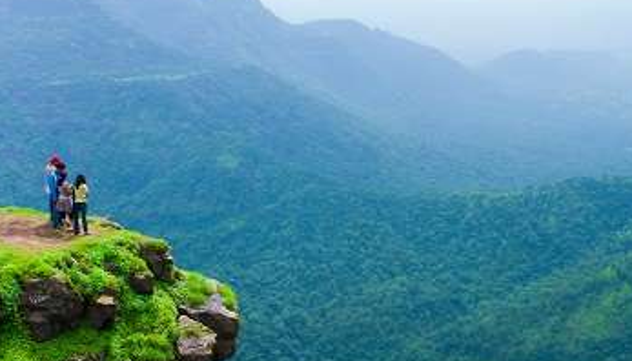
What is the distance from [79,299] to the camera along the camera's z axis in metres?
19.4

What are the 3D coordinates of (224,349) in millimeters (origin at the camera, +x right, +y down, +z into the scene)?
(-2305, 4267, 22856)

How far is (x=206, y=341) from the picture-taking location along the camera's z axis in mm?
21189

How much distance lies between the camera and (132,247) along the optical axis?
22.2 meters

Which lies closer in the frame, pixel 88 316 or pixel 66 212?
pixel 88 316

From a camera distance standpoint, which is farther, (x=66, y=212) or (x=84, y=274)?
(x=66, y=212)

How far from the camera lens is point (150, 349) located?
777 inches

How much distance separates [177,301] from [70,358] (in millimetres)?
4461

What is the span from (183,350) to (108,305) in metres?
2.10

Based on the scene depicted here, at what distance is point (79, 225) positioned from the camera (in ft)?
80.2

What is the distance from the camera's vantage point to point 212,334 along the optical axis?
2159 centimetres

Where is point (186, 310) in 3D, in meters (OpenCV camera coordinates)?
(-3.22, 3.25, 22.56)

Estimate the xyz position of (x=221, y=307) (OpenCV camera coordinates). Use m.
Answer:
(-2.45, 3.28, 23.40)

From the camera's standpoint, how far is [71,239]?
22906mm

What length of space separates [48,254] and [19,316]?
1.96m

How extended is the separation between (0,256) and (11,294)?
144cm

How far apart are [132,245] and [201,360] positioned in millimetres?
3498

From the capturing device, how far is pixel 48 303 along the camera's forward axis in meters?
19.0

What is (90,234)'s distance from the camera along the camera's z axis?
78.2 feet

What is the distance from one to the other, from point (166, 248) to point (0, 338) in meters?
5.91
